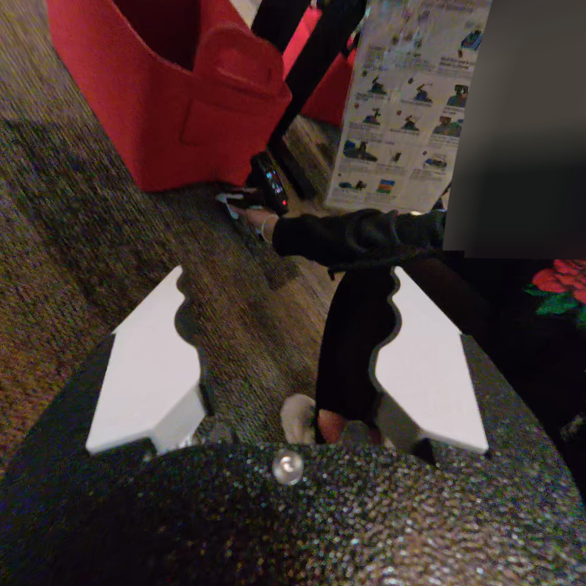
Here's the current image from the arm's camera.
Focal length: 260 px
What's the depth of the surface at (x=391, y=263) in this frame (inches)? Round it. Close to 13in.
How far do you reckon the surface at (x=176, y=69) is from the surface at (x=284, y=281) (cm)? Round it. About 47cm apart.
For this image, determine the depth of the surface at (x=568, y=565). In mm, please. 43mm or so.
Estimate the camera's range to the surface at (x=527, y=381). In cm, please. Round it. 21cm.
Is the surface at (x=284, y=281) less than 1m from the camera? yes
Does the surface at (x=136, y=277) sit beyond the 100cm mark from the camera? no
